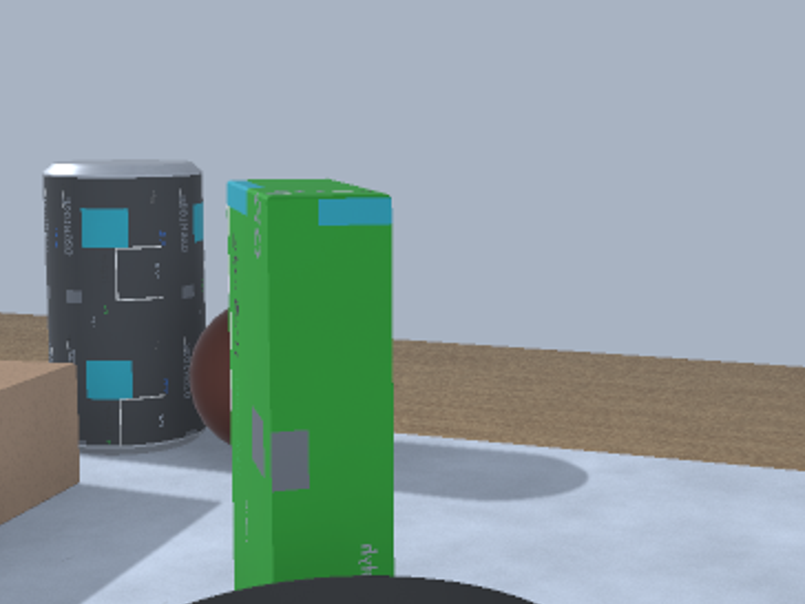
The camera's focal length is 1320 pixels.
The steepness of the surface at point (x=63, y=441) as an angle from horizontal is 90°.
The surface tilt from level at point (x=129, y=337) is 90°.
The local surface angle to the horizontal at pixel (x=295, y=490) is 90°.
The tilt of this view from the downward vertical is 82°.
